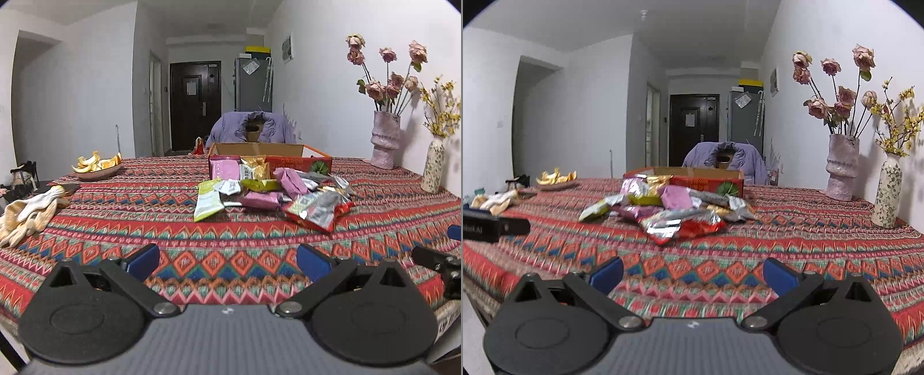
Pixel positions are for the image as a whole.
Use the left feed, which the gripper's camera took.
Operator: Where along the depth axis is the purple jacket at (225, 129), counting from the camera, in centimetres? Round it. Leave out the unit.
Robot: 144
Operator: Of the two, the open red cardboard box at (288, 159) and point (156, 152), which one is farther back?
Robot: point (156, 152)
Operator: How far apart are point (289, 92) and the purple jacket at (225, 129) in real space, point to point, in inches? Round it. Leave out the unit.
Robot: 51
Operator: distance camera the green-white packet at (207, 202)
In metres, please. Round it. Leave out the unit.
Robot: 0.38
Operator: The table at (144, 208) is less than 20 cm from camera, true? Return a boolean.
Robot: False
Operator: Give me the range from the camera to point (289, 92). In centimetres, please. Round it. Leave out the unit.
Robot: 223
